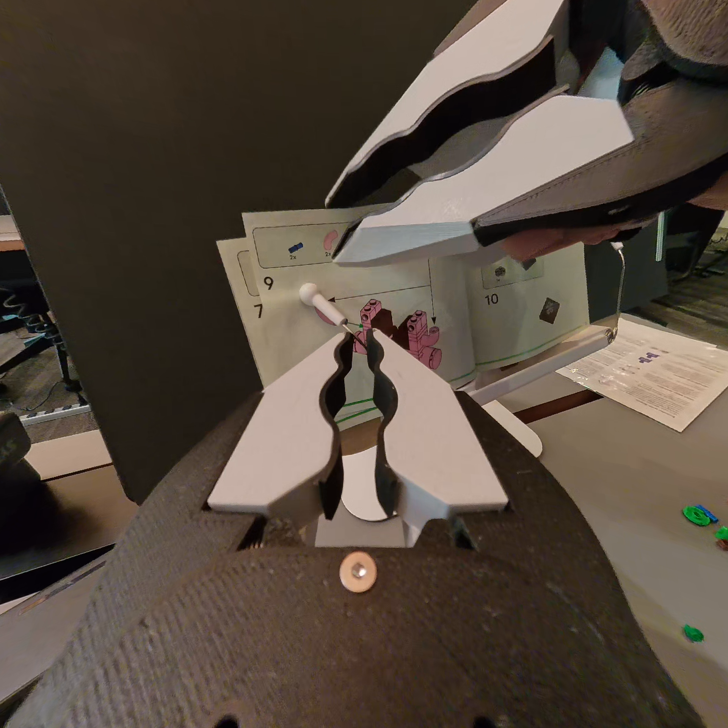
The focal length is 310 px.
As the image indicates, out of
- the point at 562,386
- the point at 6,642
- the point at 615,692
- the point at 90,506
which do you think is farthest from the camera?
the point at 562,386

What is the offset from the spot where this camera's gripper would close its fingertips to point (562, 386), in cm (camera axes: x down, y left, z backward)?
(4.5, -27.3, -26.6)

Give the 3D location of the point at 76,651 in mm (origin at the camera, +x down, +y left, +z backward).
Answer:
(42, 42, -45)

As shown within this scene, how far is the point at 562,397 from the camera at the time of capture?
1.308 ft

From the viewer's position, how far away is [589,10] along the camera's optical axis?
0.290 ft

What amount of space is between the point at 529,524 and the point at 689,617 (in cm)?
27.6

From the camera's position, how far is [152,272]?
0.405 ft

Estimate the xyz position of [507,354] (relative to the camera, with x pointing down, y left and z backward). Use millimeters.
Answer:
(-6, -95, -203)

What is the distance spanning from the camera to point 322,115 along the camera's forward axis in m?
0.14

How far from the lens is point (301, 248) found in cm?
14.5

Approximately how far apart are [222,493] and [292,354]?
3.45 inches

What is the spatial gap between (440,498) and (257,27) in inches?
7.49

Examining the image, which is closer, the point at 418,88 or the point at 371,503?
the point at 418,88

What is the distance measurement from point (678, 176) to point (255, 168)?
142 mm

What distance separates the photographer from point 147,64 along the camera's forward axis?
0.12 metres

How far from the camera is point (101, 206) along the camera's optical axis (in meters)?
0.12

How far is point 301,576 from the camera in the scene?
0.05m

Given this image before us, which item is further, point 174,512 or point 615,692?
point 174,512

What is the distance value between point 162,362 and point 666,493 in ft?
1.36

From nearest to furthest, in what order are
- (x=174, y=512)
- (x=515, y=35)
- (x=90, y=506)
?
1. (x=174, y=512)
2. (x=515, y=35)
3. (x=90, y=506)

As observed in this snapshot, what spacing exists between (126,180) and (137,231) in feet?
0.06

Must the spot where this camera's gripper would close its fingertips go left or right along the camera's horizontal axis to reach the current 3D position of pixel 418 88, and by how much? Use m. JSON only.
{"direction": "right", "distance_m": 0.020}

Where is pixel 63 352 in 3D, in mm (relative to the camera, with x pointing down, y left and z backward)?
(-60, 1558, -1583)

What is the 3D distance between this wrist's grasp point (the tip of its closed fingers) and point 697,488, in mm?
365

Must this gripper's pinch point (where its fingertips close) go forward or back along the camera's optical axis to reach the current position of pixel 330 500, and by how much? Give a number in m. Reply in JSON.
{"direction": "back", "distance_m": 0.078}

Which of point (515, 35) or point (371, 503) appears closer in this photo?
point (515, 35)

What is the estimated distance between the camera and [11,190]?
0.342ft
